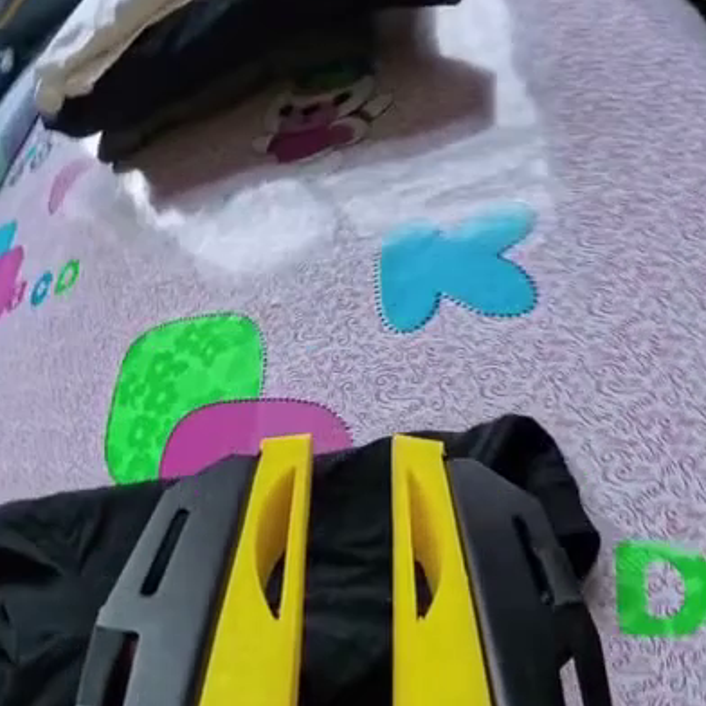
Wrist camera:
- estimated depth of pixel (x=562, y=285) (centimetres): 23.7
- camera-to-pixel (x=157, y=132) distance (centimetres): 46.7
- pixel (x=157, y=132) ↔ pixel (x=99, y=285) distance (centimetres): 16.8
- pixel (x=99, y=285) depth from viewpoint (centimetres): 42.2
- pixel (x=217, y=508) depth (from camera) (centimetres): 9.0
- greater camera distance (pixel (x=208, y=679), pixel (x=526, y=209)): pixel (x=526, y=209)
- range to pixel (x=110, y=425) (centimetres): 34.0
